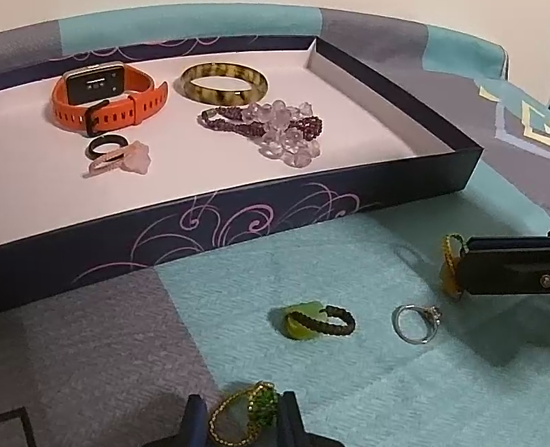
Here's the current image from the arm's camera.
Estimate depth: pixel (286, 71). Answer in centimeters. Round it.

34 centimeters

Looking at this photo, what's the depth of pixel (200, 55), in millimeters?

305 millimeters

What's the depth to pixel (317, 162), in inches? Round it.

9 inches

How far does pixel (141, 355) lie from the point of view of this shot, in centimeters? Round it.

13 centimeters

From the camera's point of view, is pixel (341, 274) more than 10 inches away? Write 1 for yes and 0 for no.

0

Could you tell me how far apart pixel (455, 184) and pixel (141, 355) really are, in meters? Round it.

0.20 meters

